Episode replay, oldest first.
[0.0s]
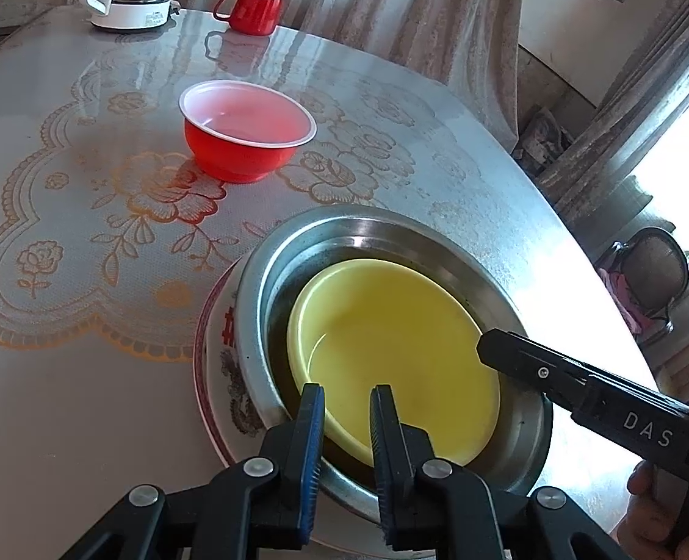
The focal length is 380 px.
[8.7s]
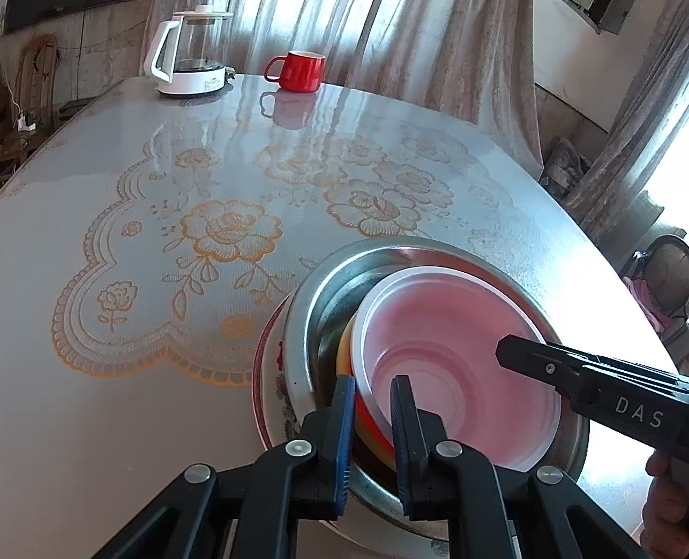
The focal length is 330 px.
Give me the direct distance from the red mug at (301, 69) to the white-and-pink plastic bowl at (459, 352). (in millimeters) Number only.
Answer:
641
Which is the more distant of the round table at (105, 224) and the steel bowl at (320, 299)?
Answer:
round table
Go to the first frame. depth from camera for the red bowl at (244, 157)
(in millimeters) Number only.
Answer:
257
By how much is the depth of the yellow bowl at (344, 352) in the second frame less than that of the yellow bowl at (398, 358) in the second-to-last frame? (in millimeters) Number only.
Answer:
65
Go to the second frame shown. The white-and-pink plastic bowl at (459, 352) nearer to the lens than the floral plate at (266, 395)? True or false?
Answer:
False
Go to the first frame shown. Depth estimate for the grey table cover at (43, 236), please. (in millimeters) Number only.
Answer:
188
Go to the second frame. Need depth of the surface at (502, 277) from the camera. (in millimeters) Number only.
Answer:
207
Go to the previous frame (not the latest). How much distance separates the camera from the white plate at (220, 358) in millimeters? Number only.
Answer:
156
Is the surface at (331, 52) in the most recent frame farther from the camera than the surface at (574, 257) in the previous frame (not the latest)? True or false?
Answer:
True
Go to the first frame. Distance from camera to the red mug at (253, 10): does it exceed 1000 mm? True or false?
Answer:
False
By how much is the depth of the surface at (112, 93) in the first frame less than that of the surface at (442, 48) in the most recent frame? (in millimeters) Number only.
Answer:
1110
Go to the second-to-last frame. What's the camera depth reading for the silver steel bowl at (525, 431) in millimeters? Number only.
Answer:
173
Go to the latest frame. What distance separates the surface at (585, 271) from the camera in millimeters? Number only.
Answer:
424
